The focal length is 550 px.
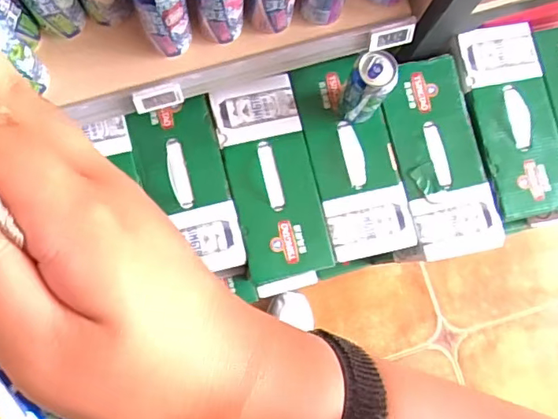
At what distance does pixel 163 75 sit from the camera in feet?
2.621

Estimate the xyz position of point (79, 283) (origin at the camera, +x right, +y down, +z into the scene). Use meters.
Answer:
(-0.059, 0.022, 0.162)

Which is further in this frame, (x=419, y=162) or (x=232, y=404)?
(x=419, y=162)

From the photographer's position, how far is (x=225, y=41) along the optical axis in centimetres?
80.2

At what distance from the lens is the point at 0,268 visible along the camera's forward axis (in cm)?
15.7

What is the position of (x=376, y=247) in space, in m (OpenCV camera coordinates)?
(0.160, 0.063, 0.898)

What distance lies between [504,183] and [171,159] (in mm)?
562

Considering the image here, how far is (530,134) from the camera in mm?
947

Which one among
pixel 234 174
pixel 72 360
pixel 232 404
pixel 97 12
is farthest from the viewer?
pixel 234 174

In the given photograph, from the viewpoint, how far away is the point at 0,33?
62.8cm

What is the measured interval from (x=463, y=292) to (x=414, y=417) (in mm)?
1308

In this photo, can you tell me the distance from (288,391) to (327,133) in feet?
2.470

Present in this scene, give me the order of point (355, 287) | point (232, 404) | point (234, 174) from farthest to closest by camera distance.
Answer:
1. point (355, 287)
2. point (234, 174)
3. point (232, 404)

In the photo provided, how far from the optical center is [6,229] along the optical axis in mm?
159

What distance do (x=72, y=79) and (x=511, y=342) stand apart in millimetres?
1231

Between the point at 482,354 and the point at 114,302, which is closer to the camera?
the point at 114,302

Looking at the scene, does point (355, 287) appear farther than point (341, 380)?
Yes

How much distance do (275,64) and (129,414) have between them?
732 mm

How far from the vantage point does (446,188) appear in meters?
0.923

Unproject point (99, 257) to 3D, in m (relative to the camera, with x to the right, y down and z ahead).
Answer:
(-0.054, 0.014, 0.164)

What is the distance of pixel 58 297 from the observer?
164mm

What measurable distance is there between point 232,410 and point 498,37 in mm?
956

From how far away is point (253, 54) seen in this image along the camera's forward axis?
2.710ft
